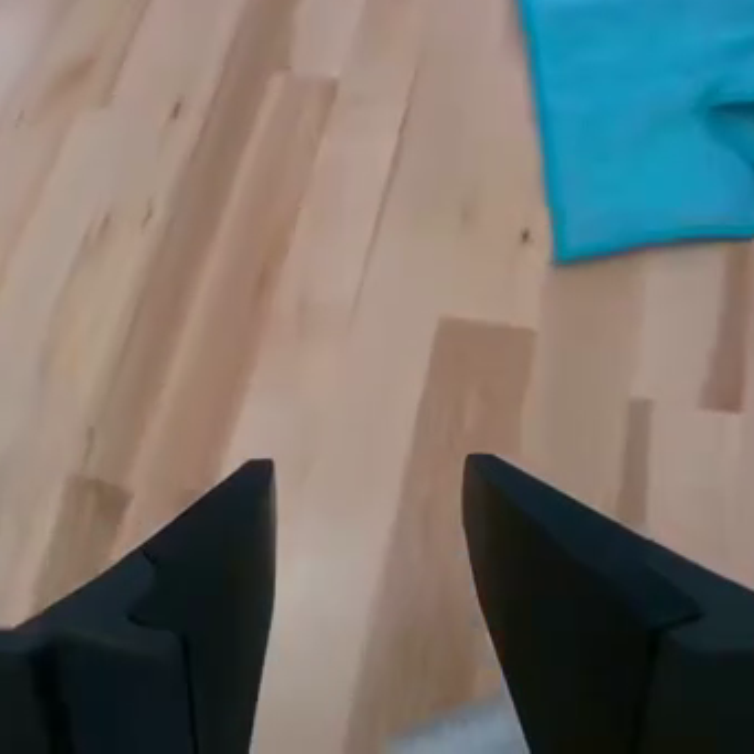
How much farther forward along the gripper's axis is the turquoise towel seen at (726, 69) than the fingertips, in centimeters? 28.9 centimeters.
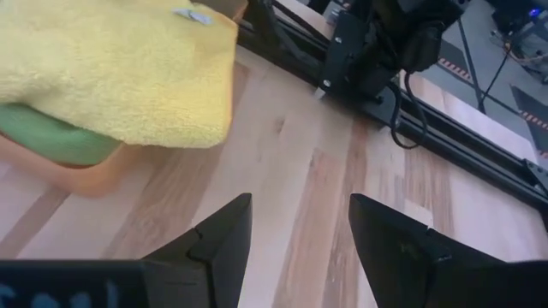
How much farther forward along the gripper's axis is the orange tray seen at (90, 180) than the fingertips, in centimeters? 8.1 centimeters.
